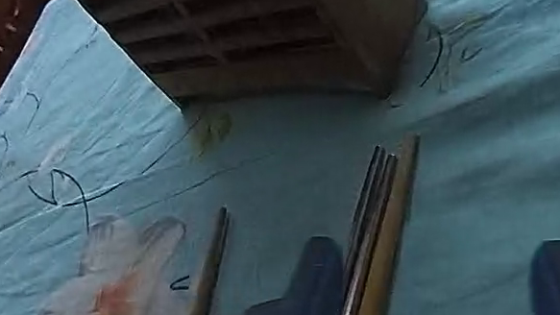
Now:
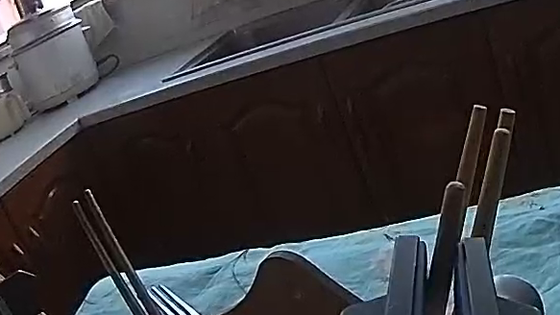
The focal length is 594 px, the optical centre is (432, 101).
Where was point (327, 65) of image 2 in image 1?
out of view
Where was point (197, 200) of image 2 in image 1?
out of view
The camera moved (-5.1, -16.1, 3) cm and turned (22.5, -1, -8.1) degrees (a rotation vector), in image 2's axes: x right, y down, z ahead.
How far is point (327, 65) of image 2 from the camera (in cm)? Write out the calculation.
Same point in image 1: out of view, so can't triangulate
Depth by eye ≈ 124.1 cm
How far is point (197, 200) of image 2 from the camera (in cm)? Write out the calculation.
Same point in image 1: out of view, so can't triangulate
Depth by eye ≈ 139.7 cm
